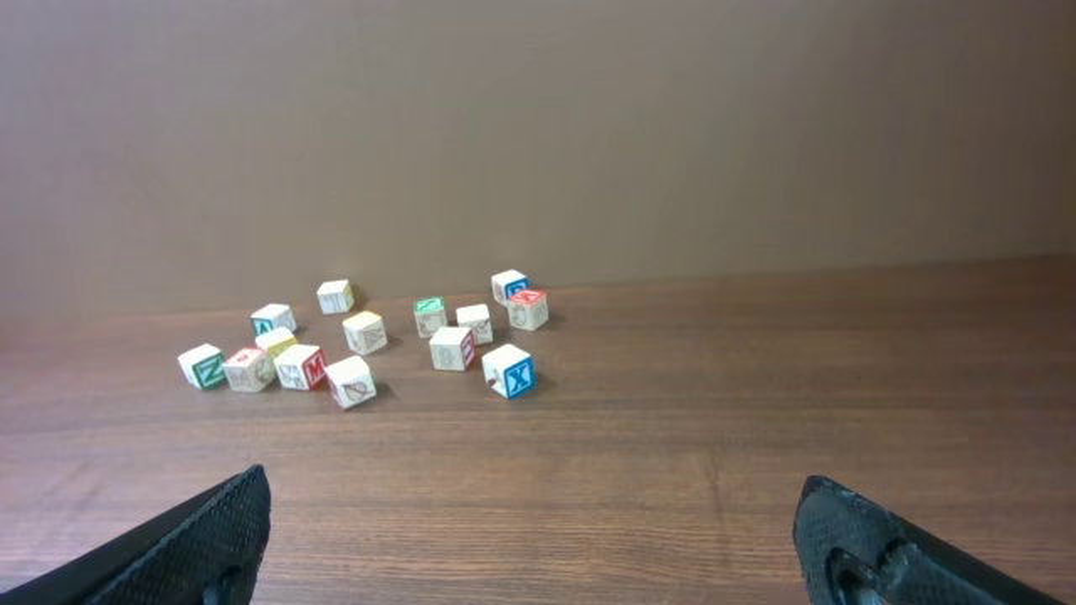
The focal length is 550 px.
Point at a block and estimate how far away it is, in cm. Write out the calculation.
Pixel: (348, 375)
Edge pixels: (341, 360), (359, 402)
Size in pixels = sqrt((359 - 341)^2 + (402 - 360)^2) = 46 px
True size ≈ 3.9 cm
Distance from the camera = focal length * true size / size in pixels = 550 * 3.9 / 46 = 46.6 cm
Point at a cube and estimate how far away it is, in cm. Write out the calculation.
Pixel: (506, 362)
Edge pixels: (498, 348), (521, 394)
Size in pixels = sqrt((521 - 498)^2 + (394 - 348)^2) = 51 px
True size ≈ 4.3 cm
Distance from the camera = focal length * true size / size in pixels = 550 * 4.3 / 51 = 46.4 cm
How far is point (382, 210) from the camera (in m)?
0.62
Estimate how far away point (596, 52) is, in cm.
53.5
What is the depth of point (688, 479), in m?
0.35
